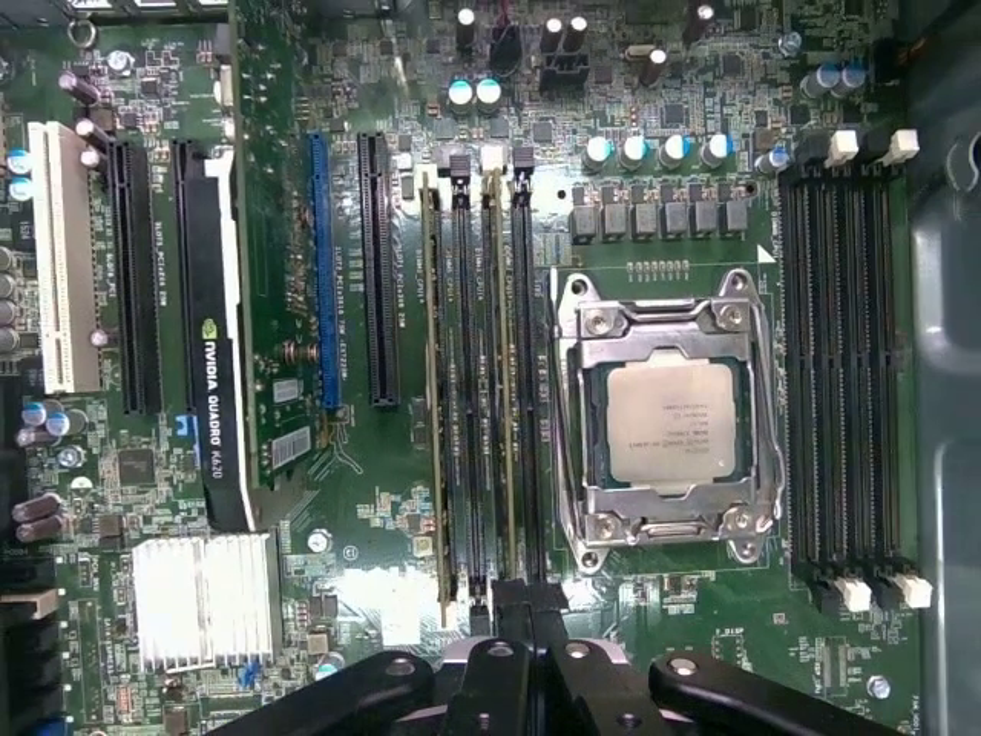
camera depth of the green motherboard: 209 mm
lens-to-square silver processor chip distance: 203 mm
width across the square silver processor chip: 44 mm
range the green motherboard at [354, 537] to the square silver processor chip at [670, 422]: 114 mm
